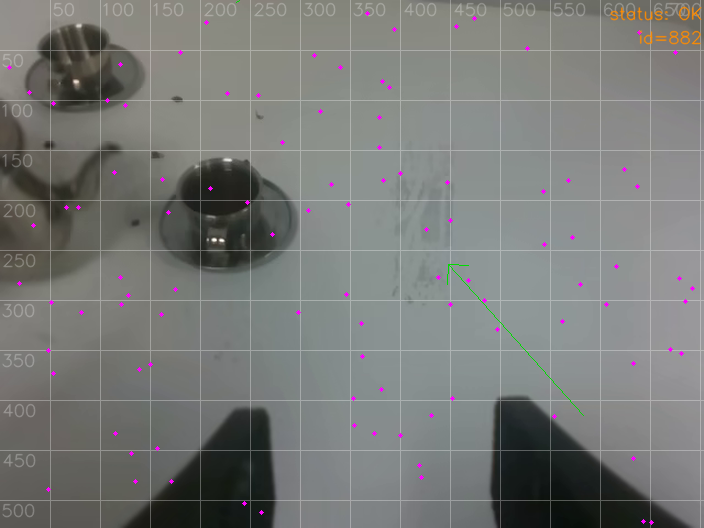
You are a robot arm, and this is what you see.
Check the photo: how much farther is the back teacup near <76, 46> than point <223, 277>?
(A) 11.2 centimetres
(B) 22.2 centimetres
(A) 11.2 centimetres
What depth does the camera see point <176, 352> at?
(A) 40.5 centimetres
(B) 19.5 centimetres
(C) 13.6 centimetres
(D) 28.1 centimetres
(A) 40.5 centimetres
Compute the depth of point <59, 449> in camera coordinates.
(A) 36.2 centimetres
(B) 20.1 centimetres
(A) 36.2 centimetres
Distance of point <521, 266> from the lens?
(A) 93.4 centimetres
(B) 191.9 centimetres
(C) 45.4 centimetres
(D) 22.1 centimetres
(C) 45.4 centimetres
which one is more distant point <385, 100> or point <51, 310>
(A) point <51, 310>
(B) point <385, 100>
(B) point <385, 100>
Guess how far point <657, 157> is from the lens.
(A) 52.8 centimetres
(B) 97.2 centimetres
(A) 52.8 centimetres
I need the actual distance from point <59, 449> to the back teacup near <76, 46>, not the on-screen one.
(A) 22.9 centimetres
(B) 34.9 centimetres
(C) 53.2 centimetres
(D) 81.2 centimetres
(B) 34.9 centimetres
